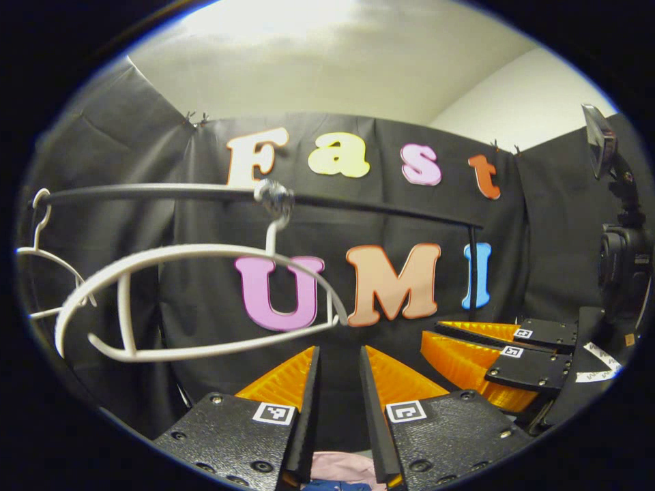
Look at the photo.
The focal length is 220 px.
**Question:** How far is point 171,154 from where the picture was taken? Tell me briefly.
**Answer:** Point 171,154 has a depth from the camera of 26.8 inches.

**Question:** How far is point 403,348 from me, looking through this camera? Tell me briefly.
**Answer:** The distance between the lens and point 403,348 is 25.0 inches.

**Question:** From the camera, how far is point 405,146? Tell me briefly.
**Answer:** Point 405,146 sits 30.9 inches from the camera.

